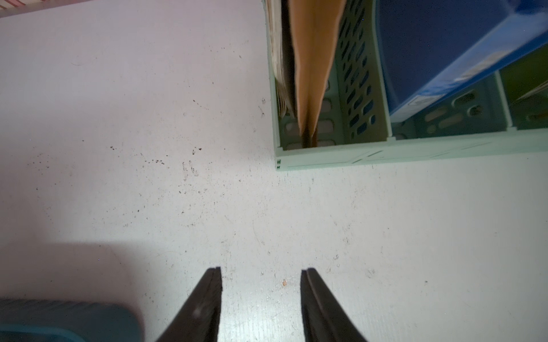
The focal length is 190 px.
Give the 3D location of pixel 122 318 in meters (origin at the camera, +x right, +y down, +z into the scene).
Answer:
(-0.159, 0.153, 0.213)

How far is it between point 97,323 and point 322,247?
24.1 centimetres

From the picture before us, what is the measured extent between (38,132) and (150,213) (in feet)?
0.615

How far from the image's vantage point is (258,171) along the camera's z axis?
234 mm

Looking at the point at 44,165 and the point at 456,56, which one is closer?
the point at 456,56

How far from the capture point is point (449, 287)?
0.689 ft

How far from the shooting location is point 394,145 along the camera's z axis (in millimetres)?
136

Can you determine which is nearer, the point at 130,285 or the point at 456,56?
the point at 456,56

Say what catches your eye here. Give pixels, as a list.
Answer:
- perforated mint file organizer [326, 157]

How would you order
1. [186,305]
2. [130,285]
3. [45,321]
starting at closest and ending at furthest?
[186,305] → [45,321] → [130,285]

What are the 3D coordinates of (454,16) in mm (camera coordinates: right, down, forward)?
(83, -63, 84)

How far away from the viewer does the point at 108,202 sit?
0.238m

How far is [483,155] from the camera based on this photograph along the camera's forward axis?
0.222 metres

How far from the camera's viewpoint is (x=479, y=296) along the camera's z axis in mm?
208

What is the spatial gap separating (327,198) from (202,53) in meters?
0.238

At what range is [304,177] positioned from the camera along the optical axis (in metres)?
0.230

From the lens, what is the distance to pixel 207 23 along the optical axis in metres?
0.261

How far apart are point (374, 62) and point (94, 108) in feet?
1.079
